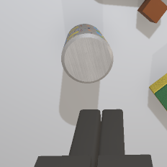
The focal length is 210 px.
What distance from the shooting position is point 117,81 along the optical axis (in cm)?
40.3

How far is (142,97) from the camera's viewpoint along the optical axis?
0.417 meters

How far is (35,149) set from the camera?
0.457 meters

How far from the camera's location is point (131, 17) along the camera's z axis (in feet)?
1.172
